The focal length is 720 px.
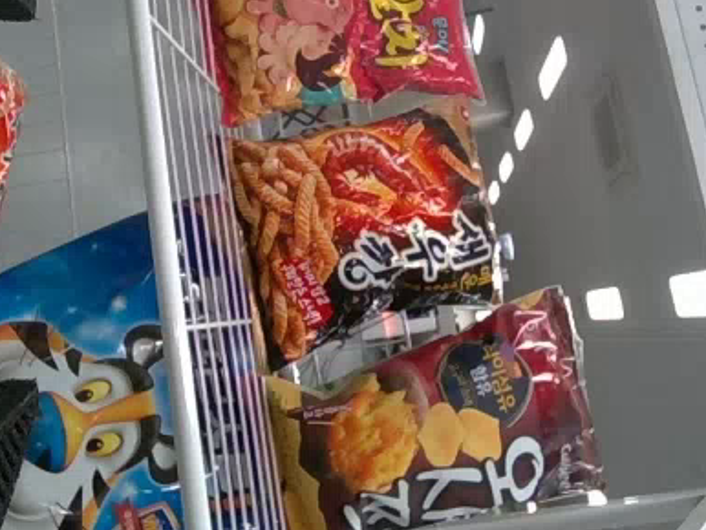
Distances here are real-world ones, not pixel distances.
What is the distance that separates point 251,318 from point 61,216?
9.79 inches

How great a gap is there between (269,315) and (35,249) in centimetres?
26.3

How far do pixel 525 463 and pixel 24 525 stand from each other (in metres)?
0.34

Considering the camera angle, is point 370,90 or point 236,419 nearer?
point 236,419

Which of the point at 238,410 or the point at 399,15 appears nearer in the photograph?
the point at 238,410

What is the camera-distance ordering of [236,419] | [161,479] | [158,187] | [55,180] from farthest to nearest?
[55,180] → [161,479] → [236,419] → [158,187]

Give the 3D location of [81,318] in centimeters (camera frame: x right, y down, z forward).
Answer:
(-19.0, 3.8, 50.1)

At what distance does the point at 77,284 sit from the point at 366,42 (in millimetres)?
281

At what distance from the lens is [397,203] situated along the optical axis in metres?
0.52

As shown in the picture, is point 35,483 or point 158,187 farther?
point 35,483

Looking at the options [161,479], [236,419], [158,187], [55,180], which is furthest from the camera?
[55,180]

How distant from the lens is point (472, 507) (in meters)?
0.52

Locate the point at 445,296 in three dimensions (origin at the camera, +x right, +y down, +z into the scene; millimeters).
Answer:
(69, 23, 550)

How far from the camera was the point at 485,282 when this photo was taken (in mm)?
571

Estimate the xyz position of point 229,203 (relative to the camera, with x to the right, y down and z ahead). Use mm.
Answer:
(-86, -43, 497)

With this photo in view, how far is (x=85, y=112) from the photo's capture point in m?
0.64

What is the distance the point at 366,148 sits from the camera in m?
0.52

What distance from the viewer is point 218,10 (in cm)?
50.9

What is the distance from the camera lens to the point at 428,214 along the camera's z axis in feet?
1.75

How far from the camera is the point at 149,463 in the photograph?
51.9cm

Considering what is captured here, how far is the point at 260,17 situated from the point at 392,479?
338 mm

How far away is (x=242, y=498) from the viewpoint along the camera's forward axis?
0.46 metres

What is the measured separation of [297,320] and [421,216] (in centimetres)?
11.9
